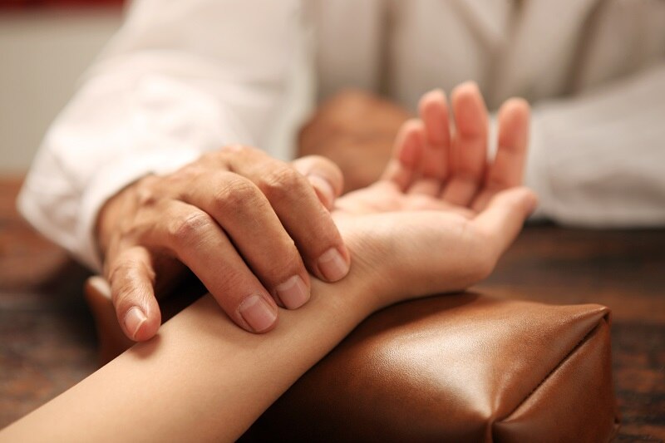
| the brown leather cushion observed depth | 17 inches |
